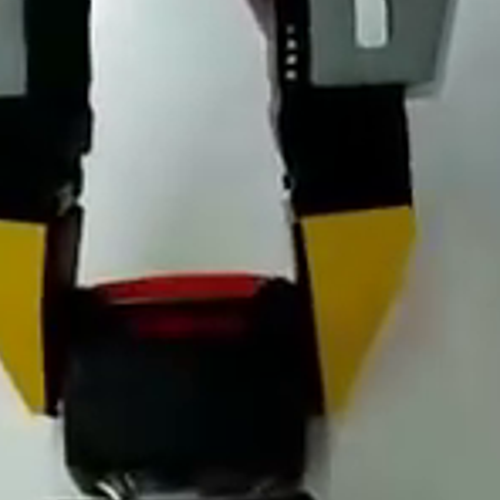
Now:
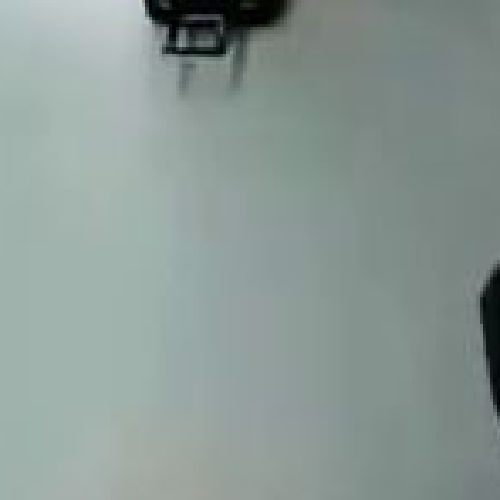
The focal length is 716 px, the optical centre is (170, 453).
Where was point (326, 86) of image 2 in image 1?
hidden
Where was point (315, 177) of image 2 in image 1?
hidden
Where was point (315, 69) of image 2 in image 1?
hidden
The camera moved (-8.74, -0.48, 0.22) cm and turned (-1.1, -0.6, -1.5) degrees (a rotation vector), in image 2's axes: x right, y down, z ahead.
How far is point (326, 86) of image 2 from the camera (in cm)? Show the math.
Match in image 1: hidden, so can't triangulate
Estimated depth ≈ 20.3 cm
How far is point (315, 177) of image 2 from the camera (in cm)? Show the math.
Match in image 1: hidden, so can't triangulate
Estimated depth ≈ 18.6 cm
